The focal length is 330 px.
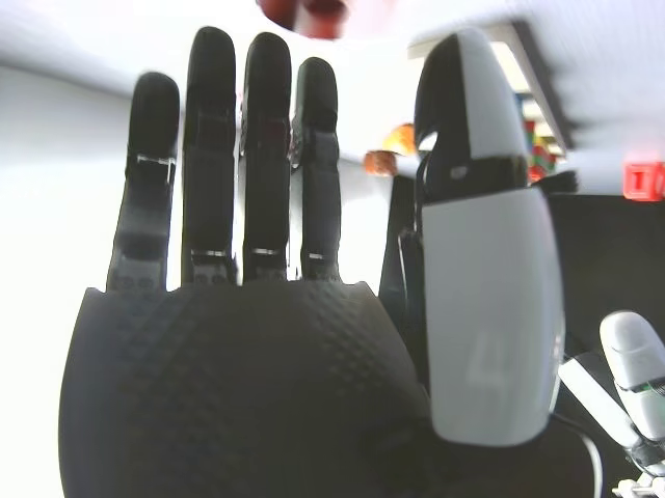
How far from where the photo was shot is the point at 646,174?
361 millimetres

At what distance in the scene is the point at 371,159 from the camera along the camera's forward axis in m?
0.421
